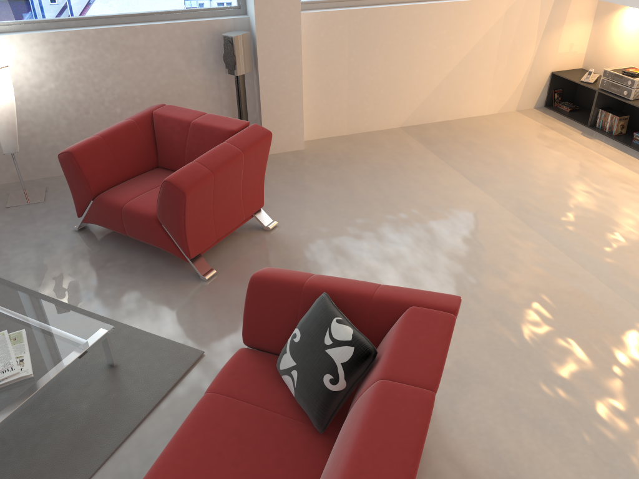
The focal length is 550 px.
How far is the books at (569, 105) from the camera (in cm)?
619.3
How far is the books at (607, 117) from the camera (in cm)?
564.6
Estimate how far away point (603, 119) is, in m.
5.667
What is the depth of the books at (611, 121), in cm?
561.0
